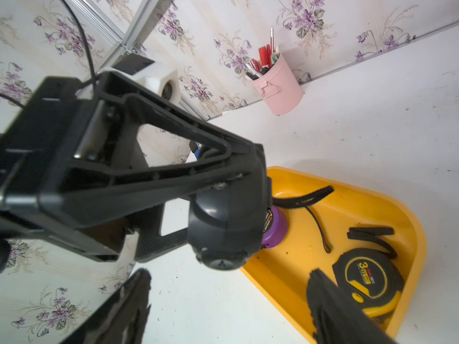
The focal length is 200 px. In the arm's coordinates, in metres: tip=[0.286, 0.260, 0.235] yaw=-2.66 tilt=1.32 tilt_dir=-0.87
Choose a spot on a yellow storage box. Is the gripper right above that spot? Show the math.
Yellow storage box: pixel (416, 236)
Where the gripper would land: (360, 335)
Gap right in the picture: about 0.090 m
Gap up in the picture: about 0.057 m
Picture right, in the arm's axes = (cos(yaw), sin(yaw)) = (cos(-2.66), sin(-2.66)) = (-0.886, -0.463)
Picture up, in the arm's axes = (-sin(yaw), cos(yaw)) = (0.463, -0.886)
Move = gap right * picture right + gap up * picture up = 0.090 * (-0.886, -0.463) + 0.057 * (0.463, -0.886) = (-0.053, -0.092) m
Target = tip + move = (0.286, 0.260) + (-0.053, -0.092) = (0.233, 0.168) m
Length of the move = sqrt((-0.053)^2 + (-0.092)^2) = 0.106 m
Lined up (within 0.02 m)? 0.106 >= 0.02, so no
